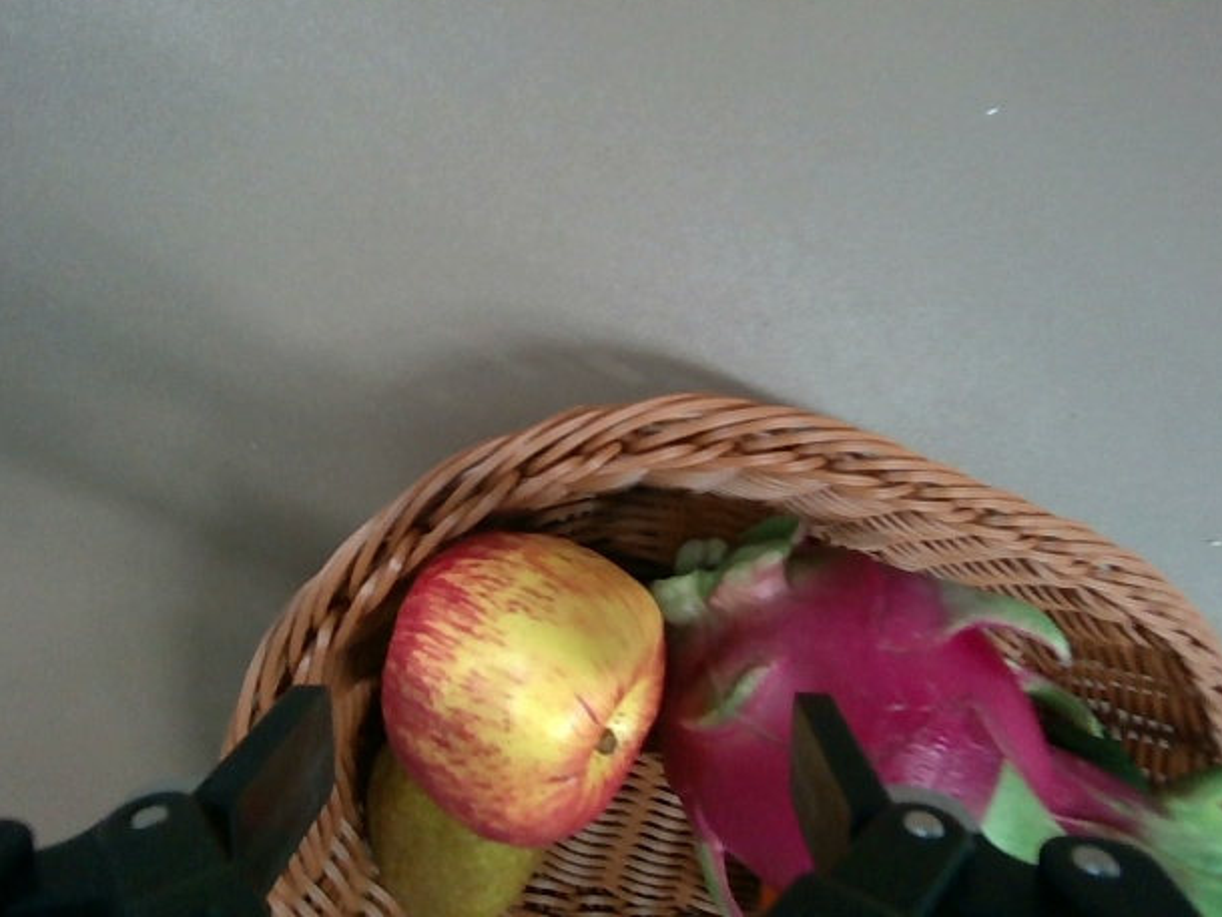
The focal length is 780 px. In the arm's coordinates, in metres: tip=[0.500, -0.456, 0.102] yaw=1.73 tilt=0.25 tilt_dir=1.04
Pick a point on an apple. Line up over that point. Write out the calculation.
Apple: at (524, 687)
Where the gripper would land: (558, 715)
Error right in the image ≈ -0.006 m
Error up in the image ≈ 0.006 m
Image right, in the arm's axes = (cos(yaw), sin(yaw)) = (cos(1.73), sin(1.73)) = (-0.159, 0.987)
Image up, in the arm's axes = (-sin(yaw), cos(yaw)) = (-0.987, -0.159)
Move = error right × image right + error up × image up = -0.006 × (-0.159, 0.987) + 0.006 × (-0.987, -0.159) = (-0.005, -0.007) m
New position = tip + move = (0.500, -0.456) + (-0.005, -0.007) = (0.495, -0.463) m
Length of the move = √((-0.005)² + (-0.007)²) = 0.009 m
Already lined up (within 0.02 m)? 0.009 < 0.02, so yes
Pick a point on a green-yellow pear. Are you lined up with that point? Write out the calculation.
Green-yellow pear: at (436, 869)
Where the gripper would land: (558, 715)
Error right in the image ≈ -0.032 m
Error up in the image ≈ -0.070 m
Image right, in the arm's axes = (cos(yaw), sin(yaw)) = (cos(1.73), sin(1.73)) = (-0.159, 0.987)
Image up, in the arm's axes = (-sin(yaw), cos(yaw)) = (-0.987, -0.159)
Move = error right × image right + error up × image up = -0.032 × (-0.159, 0.987) + (-0.070) × (-0.987, -0.159) = (0.074, -0.020) m
New position = tip + move = (0.500, -0.456) + (0.074, -0.020) = (0.574, -0.476) m
Length of the move = √(0.074² + (-0.020)²) = 0.077 m
Lined up (within 0.02 m)? 0.077 ≥ 0.02, so no
